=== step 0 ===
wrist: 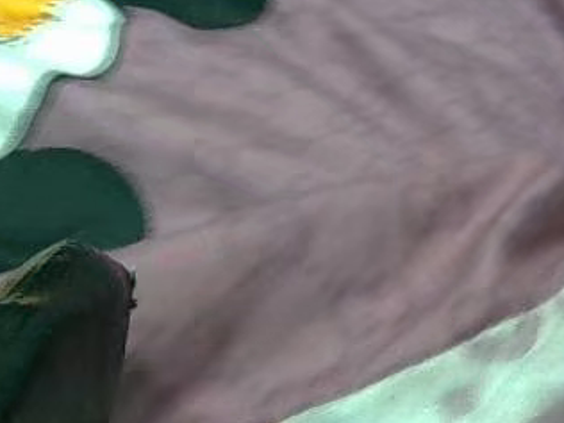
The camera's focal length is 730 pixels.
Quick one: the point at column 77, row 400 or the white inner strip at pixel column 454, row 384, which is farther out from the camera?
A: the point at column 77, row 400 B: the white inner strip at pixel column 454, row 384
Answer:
B
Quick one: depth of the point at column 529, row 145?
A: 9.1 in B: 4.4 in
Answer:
A
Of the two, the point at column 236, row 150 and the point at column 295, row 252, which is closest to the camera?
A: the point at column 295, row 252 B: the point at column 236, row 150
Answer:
A
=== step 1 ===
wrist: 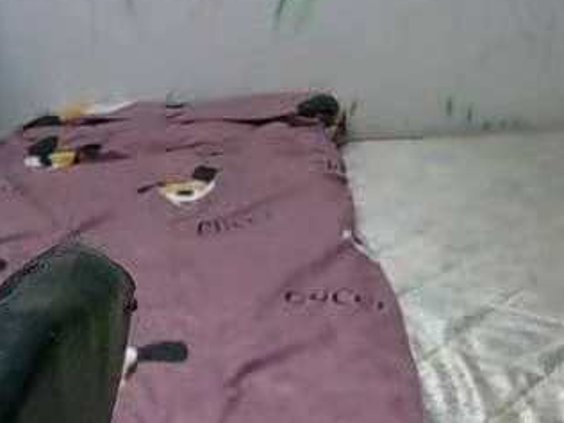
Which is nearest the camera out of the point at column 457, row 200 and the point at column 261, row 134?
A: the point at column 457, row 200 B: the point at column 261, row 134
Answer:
A
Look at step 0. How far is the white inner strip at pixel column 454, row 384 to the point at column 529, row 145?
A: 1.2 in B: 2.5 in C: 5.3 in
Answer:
C
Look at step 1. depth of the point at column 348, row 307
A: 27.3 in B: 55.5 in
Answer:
A
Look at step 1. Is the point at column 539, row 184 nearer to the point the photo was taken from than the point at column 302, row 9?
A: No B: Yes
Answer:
B
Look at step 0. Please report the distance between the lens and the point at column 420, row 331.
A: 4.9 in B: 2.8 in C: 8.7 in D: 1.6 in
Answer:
A
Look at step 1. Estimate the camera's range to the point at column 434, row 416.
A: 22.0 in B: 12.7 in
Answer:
A
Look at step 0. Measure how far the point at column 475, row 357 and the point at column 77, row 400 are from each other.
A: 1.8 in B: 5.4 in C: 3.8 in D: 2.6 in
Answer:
D
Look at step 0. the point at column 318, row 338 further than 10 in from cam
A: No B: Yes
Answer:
A
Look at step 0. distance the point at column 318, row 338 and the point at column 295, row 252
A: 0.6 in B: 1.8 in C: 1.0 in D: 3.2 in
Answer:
A
